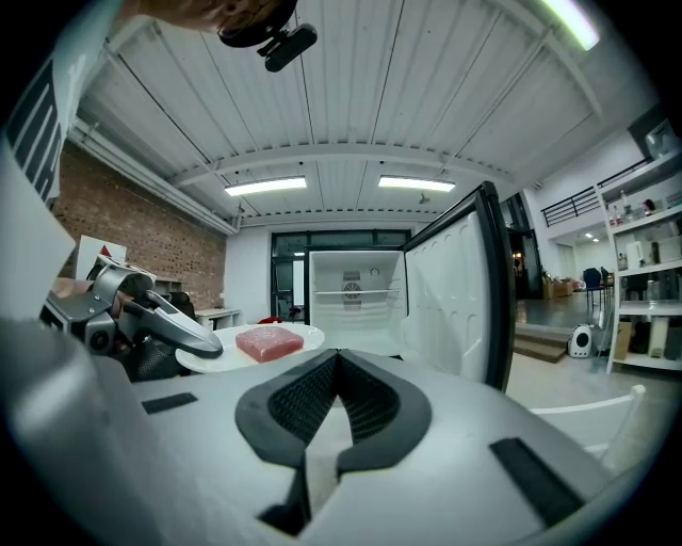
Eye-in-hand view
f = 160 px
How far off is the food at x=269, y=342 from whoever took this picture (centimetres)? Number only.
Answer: 15.4
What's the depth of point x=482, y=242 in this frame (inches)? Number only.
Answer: 9.0
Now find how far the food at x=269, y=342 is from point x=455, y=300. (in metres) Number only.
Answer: 0.374
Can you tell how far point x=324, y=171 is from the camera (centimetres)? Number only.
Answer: 225.3
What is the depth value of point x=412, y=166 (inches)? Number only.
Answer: 82.3
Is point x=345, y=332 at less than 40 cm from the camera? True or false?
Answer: False
